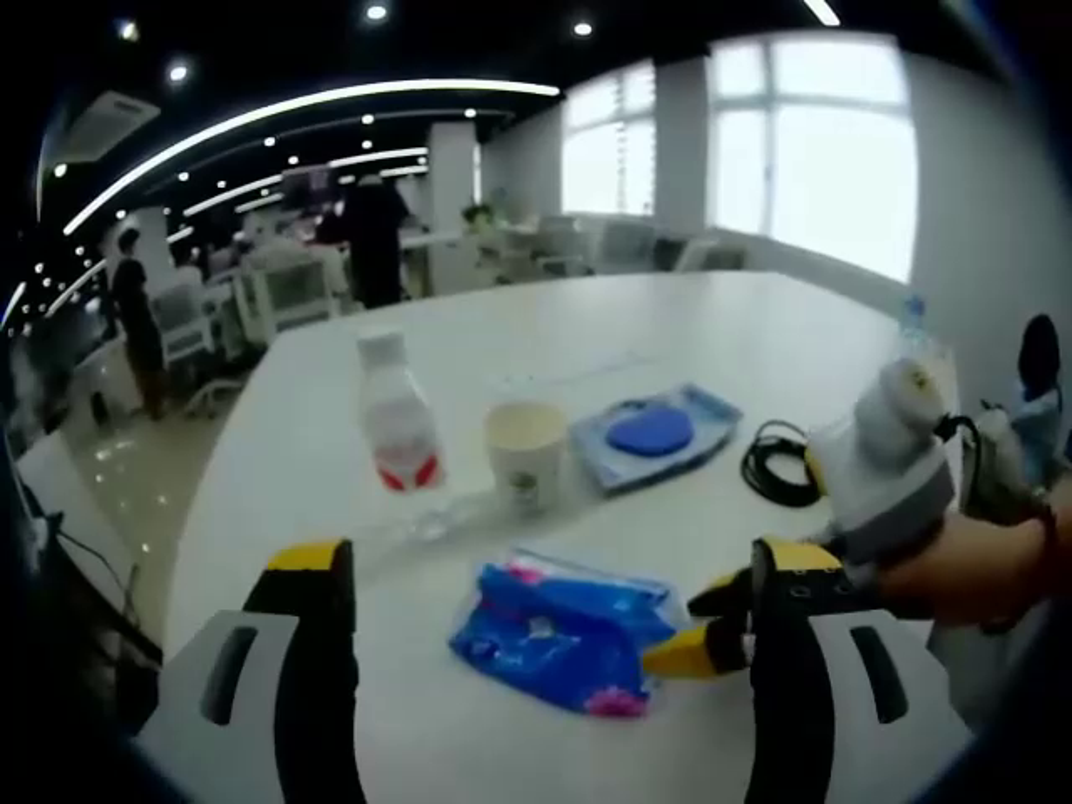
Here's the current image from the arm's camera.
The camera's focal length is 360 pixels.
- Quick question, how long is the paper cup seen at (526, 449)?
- 9.5 centimetres
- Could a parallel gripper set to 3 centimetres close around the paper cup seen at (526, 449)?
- no
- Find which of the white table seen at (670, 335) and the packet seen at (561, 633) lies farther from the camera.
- the white table
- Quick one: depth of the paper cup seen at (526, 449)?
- 25.7 centimetres
